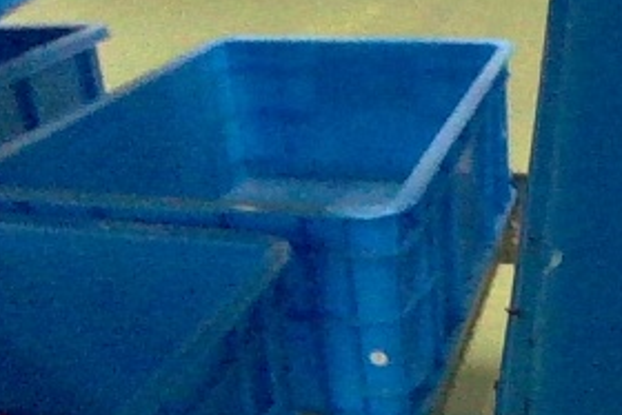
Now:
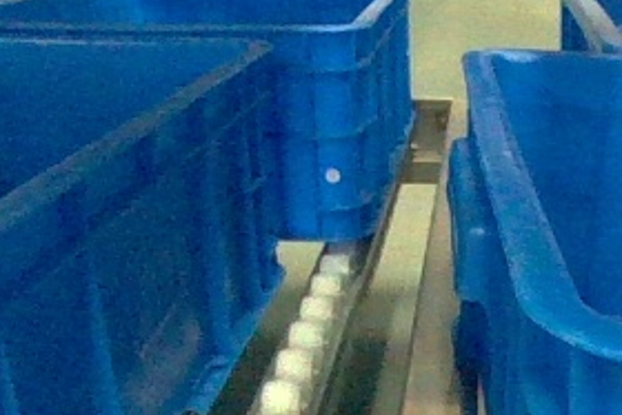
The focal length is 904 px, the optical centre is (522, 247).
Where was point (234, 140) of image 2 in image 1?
[236, 392]
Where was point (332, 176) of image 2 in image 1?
[377, 359]
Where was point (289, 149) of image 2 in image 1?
[331, 328]
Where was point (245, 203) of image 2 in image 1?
out of view
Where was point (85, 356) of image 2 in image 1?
out of view
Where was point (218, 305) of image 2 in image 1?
out of view
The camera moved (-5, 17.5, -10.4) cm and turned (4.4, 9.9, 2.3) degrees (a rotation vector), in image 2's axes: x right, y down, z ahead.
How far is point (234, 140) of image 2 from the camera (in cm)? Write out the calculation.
In image 1: (236, 392)
Lens distortion: small
Without the rotation = (236, 392) rotated by (-4.4, -9.9, -2.3) degrees = (54, 494)
Disparity in y = 494 − 140 = 354 px
Pixels from centre = 494 − 247 = 247 px
Depth = (focal length × move down − pixels from centre × move ahead) ÷ disparity = (904 × 17.5 − 247 × (-10.4)) ÷ 354 = (15820 − (-2568.8)) ÷ 354 = 18388.8 ÷ 354 = 51.9 cm
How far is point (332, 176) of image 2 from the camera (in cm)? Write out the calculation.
In image 1: (377, 359)
Lens distortion: small
Without the rotation = (377, 359) rotated by (-4.4, -9.9, -2.3) degrees = (214, 446)
Disparity in y = 446 − 176 = 270 px
Pixels from centre = 446 − 247 = 199 px
Depth = (focal length × move down − pixels from centre × move ahead) ÷ disparity = (904 × 17.5 − 199 × (-10.4)) ÷ 270 = (15820 − (-2069.6)) ÷ 270 = 17889.6 ÷ 270 = 66.3 cm
